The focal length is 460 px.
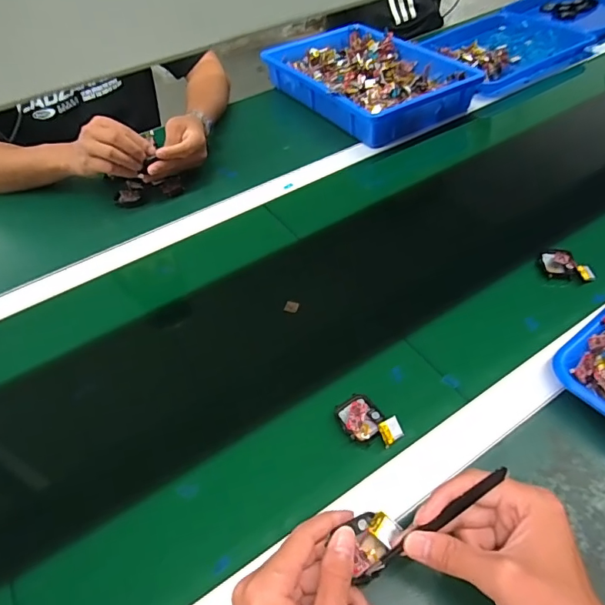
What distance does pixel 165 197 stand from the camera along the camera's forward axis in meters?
0.683

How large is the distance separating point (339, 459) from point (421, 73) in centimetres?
71.3

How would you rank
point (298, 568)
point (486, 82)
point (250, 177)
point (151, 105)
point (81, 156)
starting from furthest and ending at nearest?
point (151, 105), point (486, 82), point (250, 177), point (81, 156), point (298, 568)

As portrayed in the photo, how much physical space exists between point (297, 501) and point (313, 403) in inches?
3.52

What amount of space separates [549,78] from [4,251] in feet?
3.349

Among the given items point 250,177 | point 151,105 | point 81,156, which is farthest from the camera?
point 151,105

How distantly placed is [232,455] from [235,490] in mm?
32

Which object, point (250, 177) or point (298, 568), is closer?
point (298, 568)

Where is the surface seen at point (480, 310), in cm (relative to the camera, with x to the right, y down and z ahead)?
(20.4, 0.9, 52.1)

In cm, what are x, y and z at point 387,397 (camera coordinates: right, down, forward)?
(8.2, 9.2, 44.1)

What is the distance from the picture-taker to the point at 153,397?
856 mm

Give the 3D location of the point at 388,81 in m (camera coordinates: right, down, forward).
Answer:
(0.159, -0.410, 0.845)

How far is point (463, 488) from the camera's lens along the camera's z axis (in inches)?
12.31

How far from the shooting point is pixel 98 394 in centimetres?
78.9

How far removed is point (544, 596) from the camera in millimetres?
266

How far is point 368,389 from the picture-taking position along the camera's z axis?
449mm

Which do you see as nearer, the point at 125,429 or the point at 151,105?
the point at 125,429

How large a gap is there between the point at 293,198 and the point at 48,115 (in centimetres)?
49.6

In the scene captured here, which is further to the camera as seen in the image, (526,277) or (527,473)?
(526,277)

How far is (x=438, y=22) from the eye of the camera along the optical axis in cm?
108.8

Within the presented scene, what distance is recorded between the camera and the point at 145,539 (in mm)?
382

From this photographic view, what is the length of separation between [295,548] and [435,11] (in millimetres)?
1160

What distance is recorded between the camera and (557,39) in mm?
959
